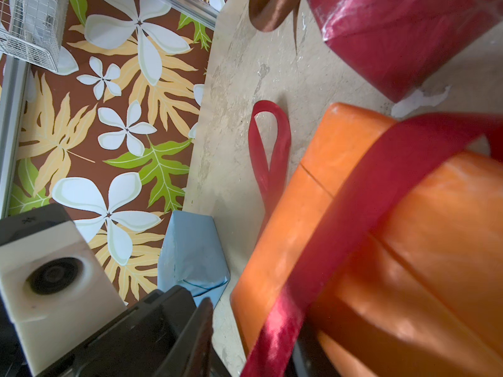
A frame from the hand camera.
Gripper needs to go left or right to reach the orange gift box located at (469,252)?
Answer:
right
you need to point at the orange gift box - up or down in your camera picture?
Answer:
up
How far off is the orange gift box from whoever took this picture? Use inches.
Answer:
2.0 inches
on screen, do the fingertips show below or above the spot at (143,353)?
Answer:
above
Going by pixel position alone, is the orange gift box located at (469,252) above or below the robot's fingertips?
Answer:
above
